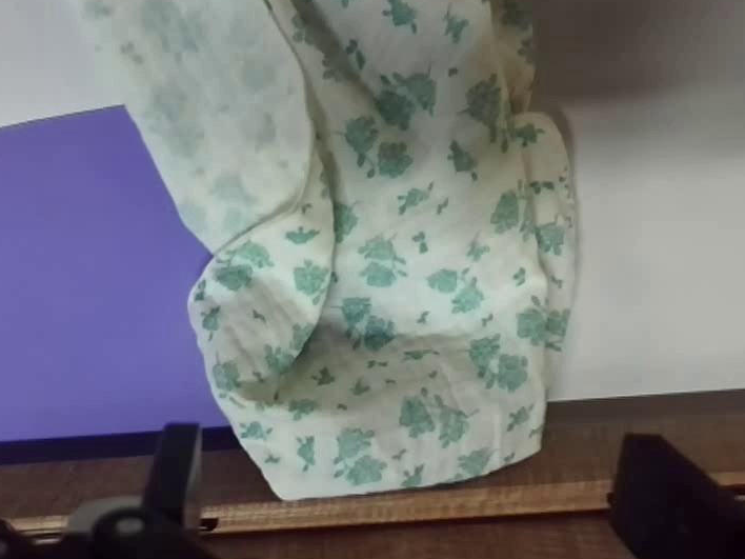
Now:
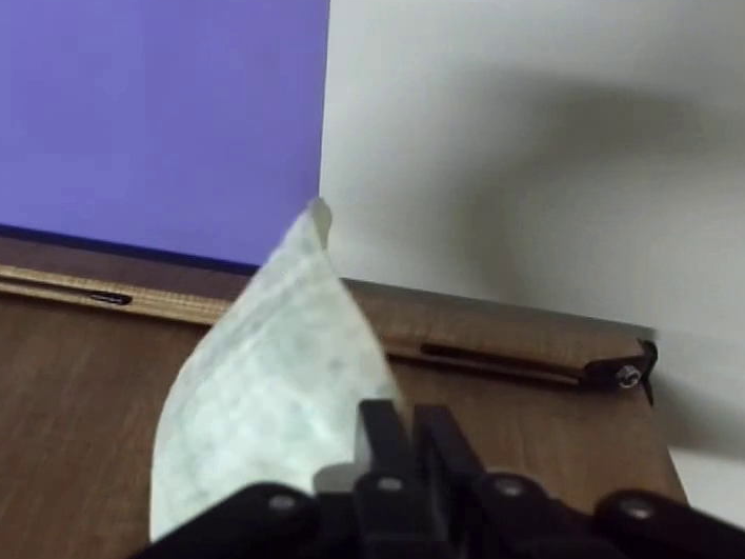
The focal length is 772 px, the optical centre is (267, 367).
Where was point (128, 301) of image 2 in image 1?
[215, 524]
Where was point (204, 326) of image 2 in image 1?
[323, 529]
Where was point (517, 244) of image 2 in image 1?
[685, 321]
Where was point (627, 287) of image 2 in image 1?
out of view
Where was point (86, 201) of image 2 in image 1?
[122, 391]
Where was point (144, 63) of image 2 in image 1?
[157, 210]
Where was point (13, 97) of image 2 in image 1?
out of view
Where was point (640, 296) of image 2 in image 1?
out of view
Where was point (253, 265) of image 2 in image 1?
hidden
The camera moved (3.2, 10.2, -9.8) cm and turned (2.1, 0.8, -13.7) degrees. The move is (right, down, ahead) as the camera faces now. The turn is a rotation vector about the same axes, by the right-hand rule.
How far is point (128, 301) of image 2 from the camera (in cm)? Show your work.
Same point in image 1: (215, 524)
Lens distortion: small
Corrected for the turn = (215, 524) rotated by (-2.1, -0.8, 13.7) degrees = (164, 535)
Disparity in y = 535 - 301 = 234 px
Pixels from centre = 535 - 367 = 168 px
Depth = (focal length × move down - pixels from centre × move ahead) / disparity = (772 × 10.2 - 168 × (-9.8)) / 234 = (7874.4 - (-1646.4)) / 234 = 9520.8 / 234 = 40.7 cm
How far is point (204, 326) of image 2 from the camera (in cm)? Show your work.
Same point in image 1: (323, 529)
Lens distortion: small
Corrected for the turn = (323, 529) rotated by (-2.1, -0.8, 13.7) degrees = (269, 566)
Disparity in y = 566 - 326 = 240 px
Pixels from centre = 566 - 367 = 199 px
Depth = (focal length × move down - pixels from centre × move ahead) / disparity = (772 × 10.2 - 199 × (-9.8)) / 240 = (7874.4 - (-1950.2)) / 240 = 9824.6 / 240 = 40.9 cm
